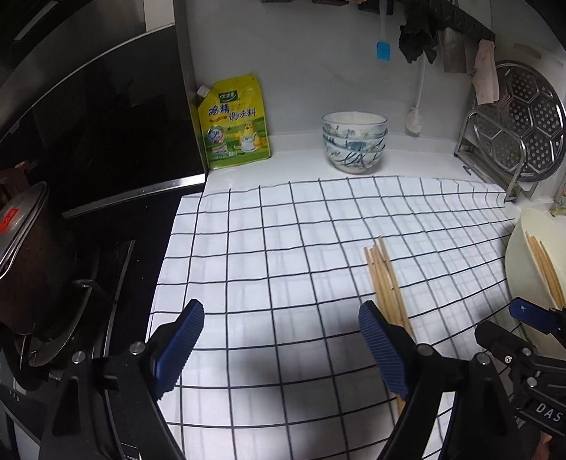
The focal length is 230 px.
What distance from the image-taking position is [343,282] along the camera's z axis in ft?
0.798

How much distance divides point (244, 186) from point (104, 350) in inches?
13.06

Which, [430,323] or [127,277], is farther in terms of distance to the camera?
[127,277]

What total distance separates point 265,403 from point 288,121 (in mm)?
468

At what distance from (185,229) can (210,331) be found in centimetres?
15.4

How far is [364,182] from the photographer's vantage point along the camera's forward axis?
351 millimetres

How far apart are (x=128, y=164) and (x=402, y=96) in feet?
1.960

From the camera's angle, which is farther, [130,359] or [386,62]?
[386,62]

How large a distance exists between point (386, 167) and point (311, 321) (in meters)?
0.360

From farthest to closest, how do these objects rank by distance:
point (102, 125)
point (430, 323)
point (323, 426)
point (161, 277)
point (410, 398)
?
point (102, 125) > point (161, 277) > point (430, 323) > point (323, 426) > point (410, 398)

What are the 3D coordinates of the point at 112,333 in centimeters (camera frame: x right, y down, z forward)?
(-20.6, 12.2, 19.6)

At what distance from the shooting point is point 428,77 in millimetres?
360

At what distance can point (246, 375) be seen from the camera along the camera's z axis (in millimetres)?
174

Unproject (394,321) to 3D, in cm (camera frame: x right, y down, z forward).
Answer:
(11.6, 9.3, 20.2)

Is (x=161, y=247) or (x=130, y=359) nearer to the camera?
(x=130, y=359)

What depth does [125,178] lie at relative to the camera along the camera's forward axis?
0.369m

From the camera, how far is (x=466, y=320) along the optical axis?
19.1 centimetres

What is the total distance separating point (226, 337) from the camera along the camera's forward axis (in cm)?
20.0

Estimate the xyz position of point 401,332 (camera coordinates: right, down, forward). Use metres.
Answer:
(0.050, 0.042, 0.079)

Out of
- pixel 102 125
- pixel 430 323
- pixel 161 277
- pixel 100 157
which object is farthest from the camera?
pixel 100 157

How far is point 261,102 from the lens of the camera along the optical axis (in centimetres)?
38.7

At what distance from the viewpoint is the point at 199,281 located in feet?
0.801

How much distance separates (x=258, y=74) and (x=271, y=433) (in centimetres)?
51.9
